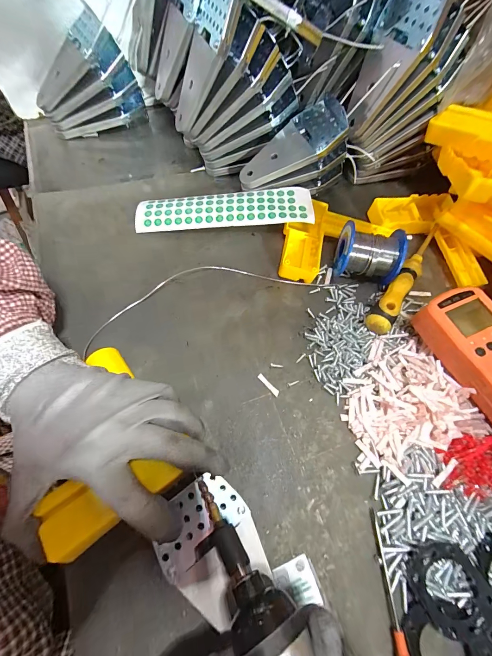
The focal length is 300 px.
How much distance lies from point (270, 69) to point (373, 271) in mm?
259

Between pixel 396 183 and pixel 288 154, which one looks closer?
pixel 288 154

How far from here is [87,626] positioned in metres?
0.211

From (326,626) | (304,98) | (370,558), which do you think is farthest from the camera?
(304,98)

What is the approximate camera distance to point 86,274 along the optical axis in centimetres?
35.2

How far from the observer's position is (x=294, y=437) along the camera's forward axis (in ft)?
0.923

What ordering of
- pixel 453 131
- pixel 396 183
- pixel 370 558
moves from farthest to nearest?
pixel 396 183
pixel 453 131
pixel 370 558

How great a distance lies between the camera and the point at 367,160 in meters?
0.413

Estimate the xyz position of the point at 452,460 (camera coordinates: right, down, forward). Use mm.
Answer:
(180, 116, 259)

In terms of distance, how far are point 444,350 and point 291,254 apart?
0.194 meters

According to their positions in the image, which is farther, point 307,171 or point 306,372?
point 307,171

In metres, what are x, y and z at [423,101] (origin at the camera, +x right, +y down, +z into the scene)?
(0.214, -0.274, 0.360)

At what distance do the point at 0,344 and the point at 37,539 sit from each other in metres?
0.139

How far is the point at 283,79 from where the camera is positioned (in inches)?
13.95

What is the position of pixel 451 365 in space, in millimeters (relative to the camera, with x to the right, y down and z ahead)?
(189, 34, 274)

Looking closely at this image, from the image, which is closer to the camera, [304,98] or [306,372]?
[306,372]

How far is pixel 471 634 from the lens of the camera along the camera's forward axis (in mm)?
212

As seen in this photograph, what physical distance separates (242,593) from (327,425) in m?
0.152

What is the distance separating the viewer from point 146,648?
0.684 feet

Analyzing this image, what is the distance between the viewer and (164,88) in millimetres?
394

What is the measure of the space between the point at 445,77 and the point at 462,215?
0.515ft

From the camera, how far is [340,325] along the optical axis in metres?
0.331

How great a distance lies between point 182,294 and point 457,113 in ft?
1.277
